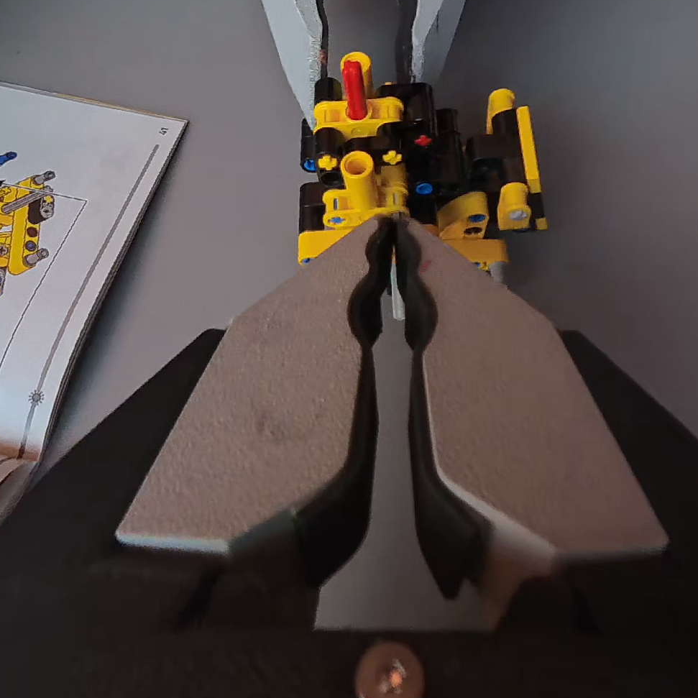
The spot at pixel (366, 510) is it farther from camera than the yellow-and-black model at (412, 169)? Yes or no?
No.
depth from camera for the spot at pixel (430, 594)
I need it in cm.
The spot at pixel (430, 594) sits about 16.2 cm away.
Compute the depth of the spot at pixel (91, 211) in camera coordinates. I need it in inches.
Around 7.5 in.
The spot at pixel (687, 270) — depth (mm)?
About 186 mm from the camera.
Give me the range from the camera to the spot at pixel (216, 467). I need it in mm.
The spot at pixel (216, 467) sits about 77 mm away.
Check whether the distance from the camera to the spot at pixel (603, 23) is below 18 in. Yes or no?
Yes.
